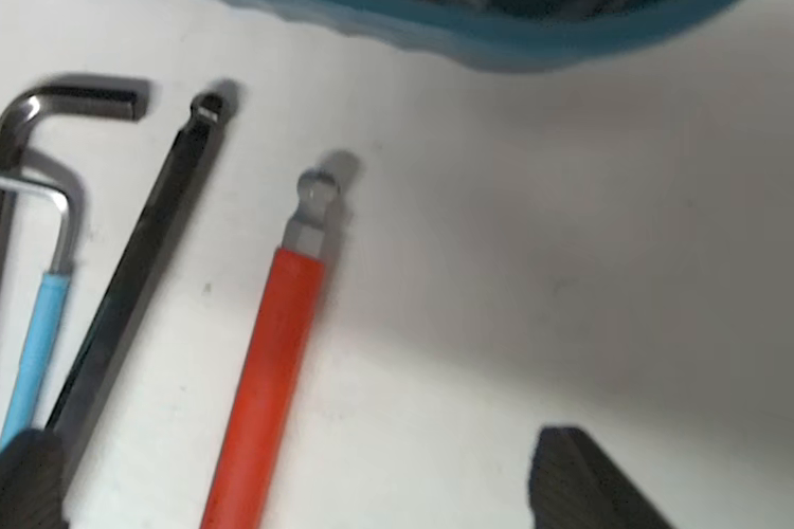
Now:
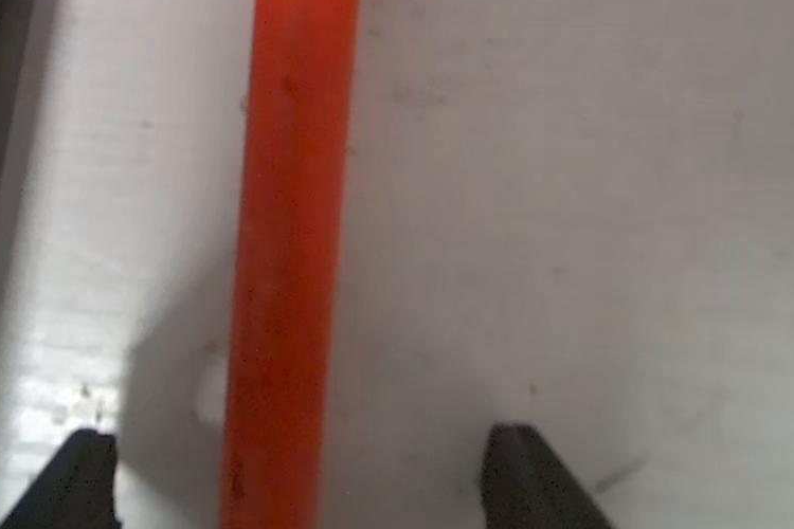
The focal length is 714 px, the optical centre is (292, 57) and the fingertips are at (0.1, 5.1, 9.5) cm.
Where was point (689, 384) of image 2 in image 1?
out of view
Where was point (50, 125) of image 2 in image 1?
[133, 377]
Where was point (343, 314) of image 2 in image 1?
out of view
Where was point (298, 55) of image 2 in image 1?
[267, 373]
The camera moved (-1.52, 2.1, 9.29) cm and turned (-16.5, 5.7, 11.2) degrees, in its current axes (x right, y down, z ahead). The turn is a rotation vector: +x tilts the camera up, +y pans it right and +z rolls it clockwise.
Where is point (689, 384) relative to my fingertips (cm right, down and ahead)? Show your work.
In image 1: out of view, so can't triangulate
Depth by eye ≈ 9.3 cm
Right of the camera ≈ 5.2 cm
Down from the camera ≈ 4.0 cm
From the fingertips = (right, down, depth) - fingertips = (5.2, 4.0, 9.3) - (0.1, 5.1, 9.5) = (5.1, -1.1, -0.2) cm
Between the fingers? no
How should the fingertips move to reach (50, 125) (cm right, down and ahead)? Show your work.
In image 1: (133, 377)
Lens distortion: small, but non-square pixels can throw off triangulation
Depth by eye ≈ 9.9 cm
Right of the camera = (x - centre x) · depth / focal length = (50 - 292) · 9.9 / 714 = -3.4 cm
Down from the camera = (y - centre y) · depth / focal length = (125 - 57) · 9.9 / 714 = 0.9 cm
From the fingertips = (right, down, depth) - fingertips = (-3.4, 0.9, 9.9) - (0.1, 5.1, 9.5) = (-3.5, -4.2, 0.4) cm
Between the fingers? no
